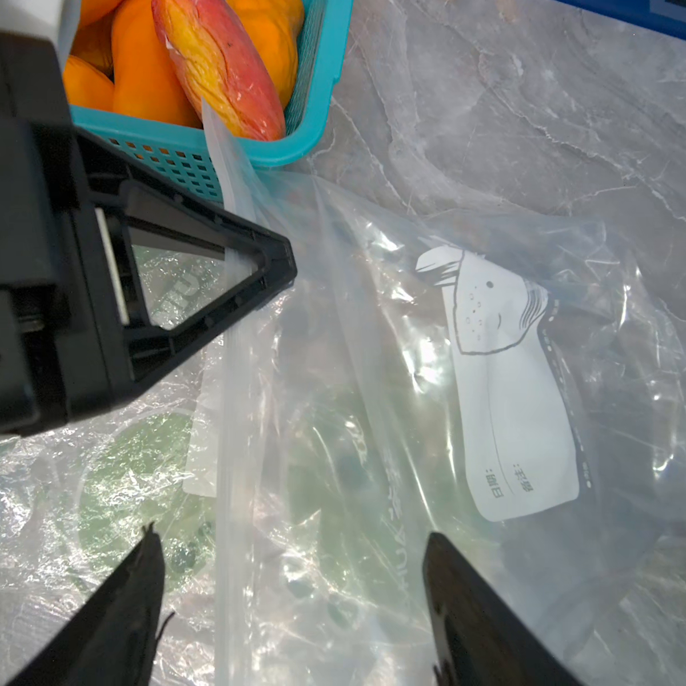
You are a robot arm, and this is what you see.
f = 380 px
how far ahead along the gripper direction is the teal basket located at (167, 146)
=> 0.167 m
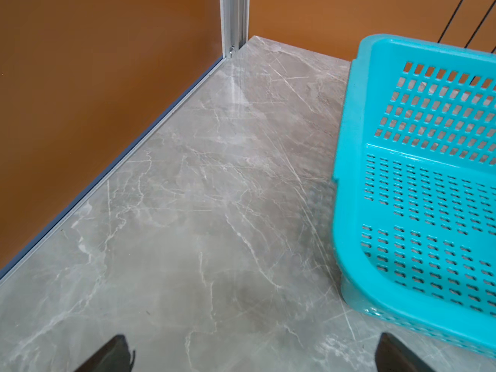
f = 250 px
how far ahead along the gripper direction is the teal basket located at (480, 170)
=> 0.213 m
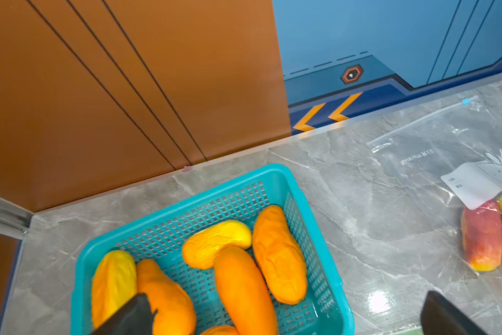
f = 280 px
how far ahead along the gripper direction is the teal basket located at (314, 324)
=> 0.208 m
